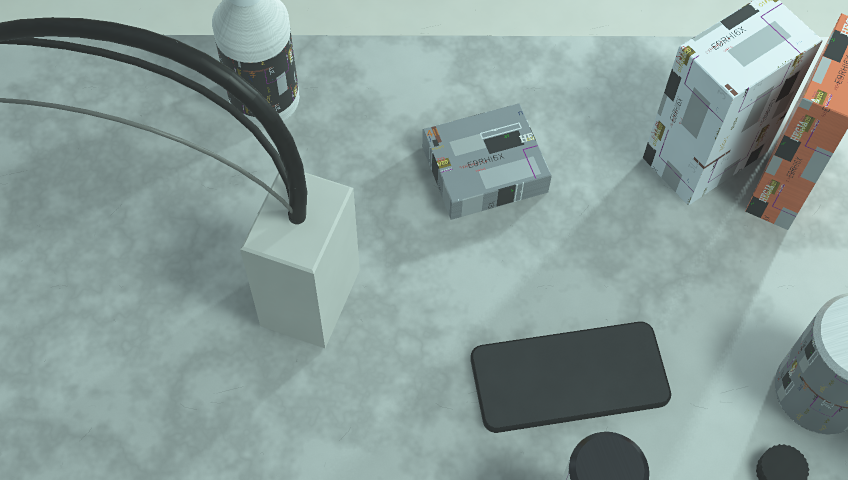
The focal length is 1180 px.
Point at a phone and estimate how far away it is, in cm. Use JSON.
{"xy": [569, 376], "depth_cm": 93.7}
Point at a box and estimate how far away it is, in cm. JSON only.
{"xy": [485, 161], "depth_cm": 100.7}
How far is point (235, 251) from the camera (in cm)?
99.6
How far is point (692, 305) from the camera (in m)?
0.977
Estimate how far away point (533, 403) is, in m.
0.926
